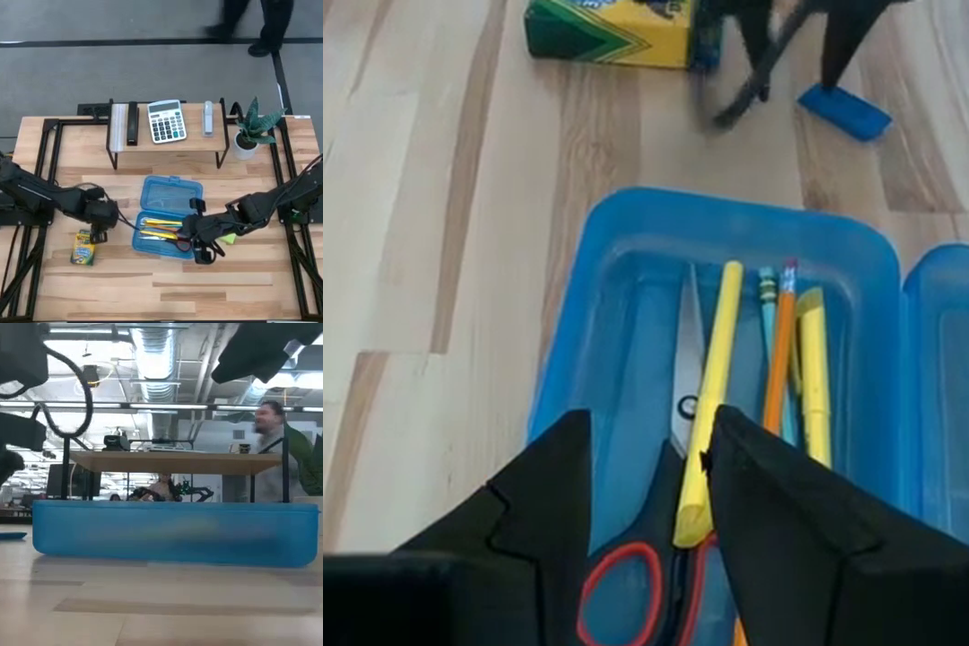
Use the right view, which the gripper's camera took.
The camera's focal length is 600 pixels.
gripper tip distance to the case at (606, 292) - 190 millimeters.
